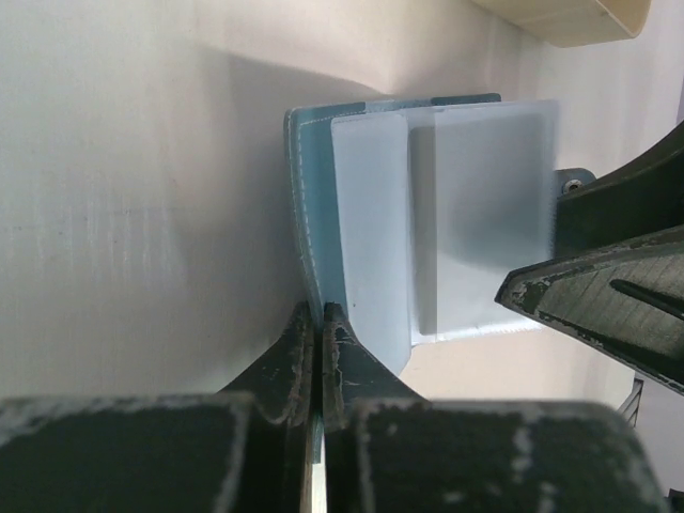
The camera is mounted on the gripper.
From the lens, the spot at (94, 224) is about 3.9 inches away.
From the lens, the spot at (319, 99) is about 5.7 inches away.
From the lens, the spot at (519, 31) is about 9.7 inches away.
From the lens, the spot at (469, 95) is about 8.4 inches away.
From the lens, the spot at (666, 479) is about 28.3 inches away.
